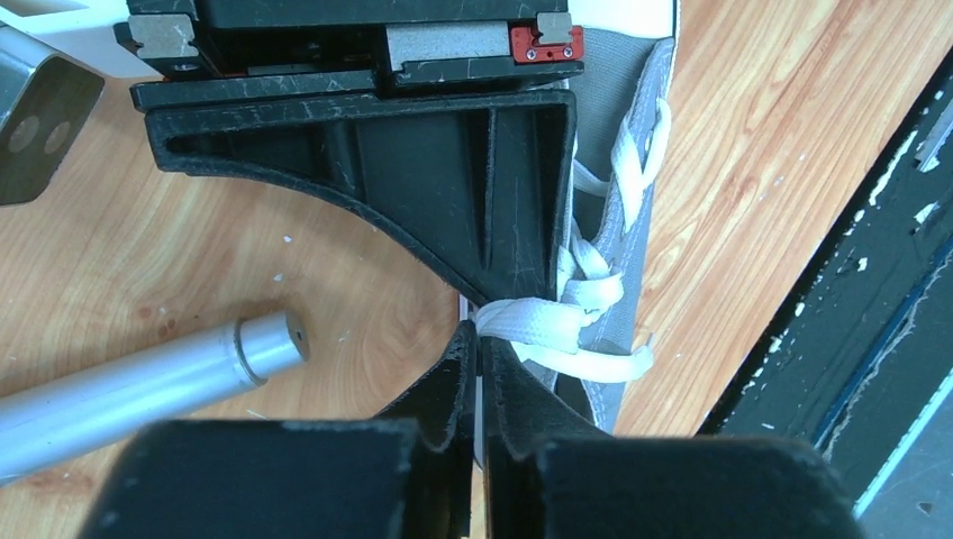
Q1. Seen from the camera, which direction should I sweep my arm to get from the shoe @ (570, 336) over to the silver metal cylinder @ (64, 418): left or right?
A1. Left

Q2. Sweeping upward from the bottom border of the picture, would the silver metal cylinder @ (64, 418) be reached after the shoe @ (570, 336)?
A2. No

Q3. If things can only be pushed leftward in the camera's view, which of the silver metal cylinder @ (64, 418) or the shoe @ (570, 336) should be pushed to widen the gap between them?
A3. The silver metal cylinder

